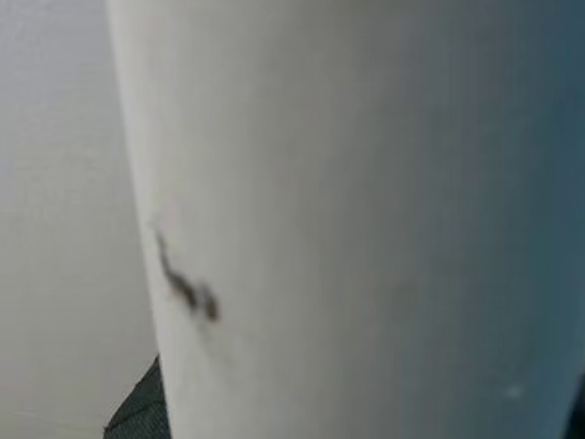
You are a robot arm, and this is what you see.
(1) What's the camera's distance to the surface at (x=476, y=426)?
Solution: ~53 mm
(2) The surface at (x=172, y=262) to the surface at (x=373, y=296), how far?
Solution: ~19 mm
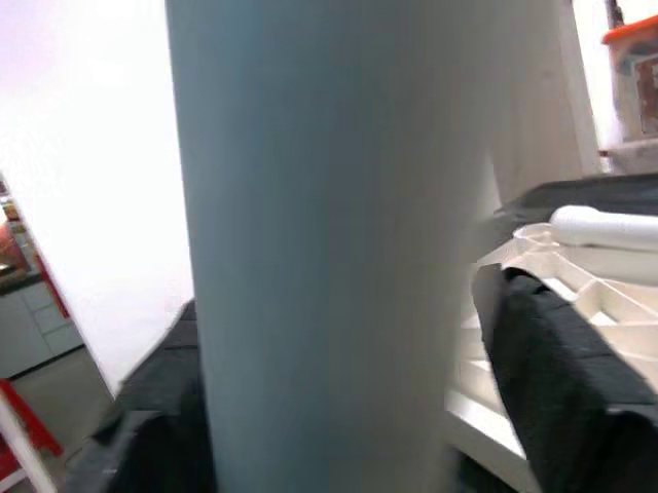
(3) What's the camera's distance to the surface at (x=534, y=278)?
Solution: ~92 mm
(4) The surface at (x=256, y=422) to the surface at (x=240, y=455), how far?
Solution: ~7 mm
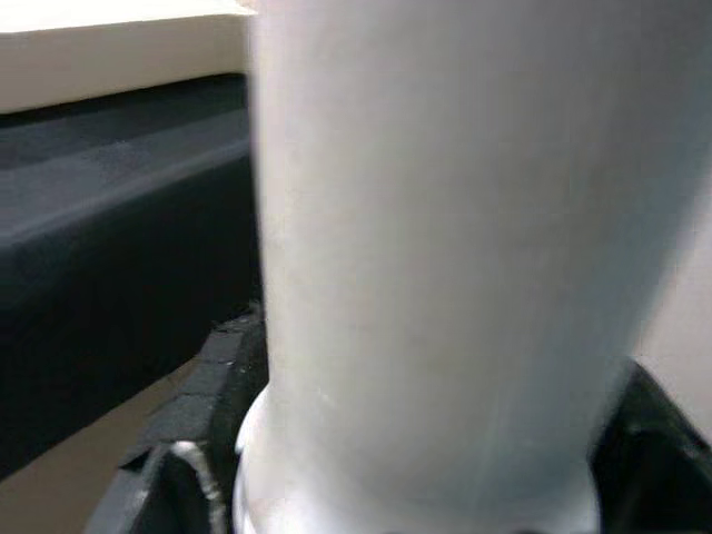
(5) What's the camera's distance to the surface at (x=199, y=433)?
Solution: ~60 mm
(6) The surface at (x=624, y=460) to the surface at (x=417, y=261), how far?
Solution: ~45 mm
